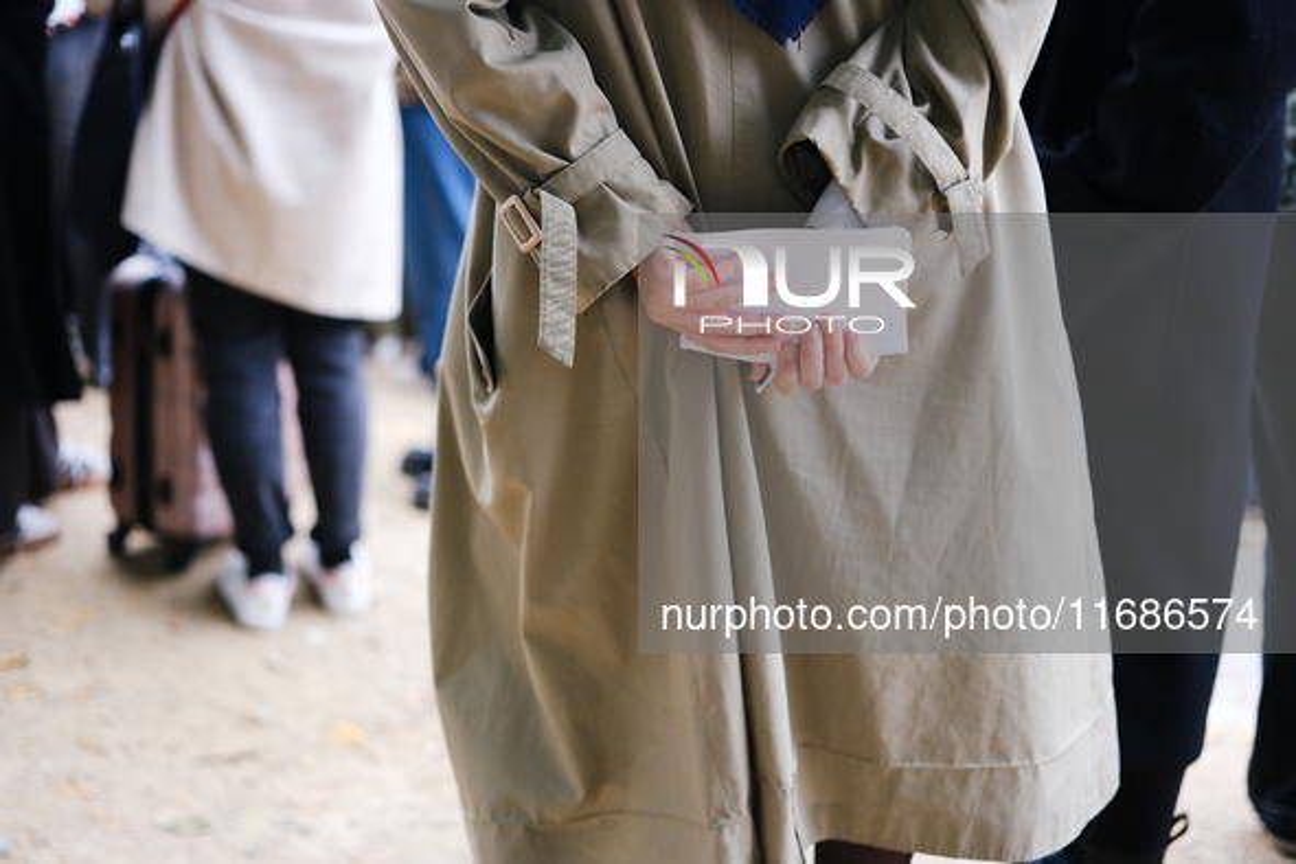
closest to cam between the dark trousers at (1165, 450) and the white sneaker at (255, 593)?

the dark trousers

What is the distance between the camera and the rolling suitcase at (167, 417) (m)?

about 3.01m

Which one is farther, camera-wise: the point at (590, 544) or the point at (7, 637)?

the point at (7, 637)

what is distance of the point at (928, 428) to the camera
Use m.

about 1.80m

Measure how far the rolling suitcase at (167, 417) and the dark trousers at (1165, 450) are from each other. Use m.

about 1.91m

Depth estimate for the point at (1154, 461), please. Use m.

about 2.02m

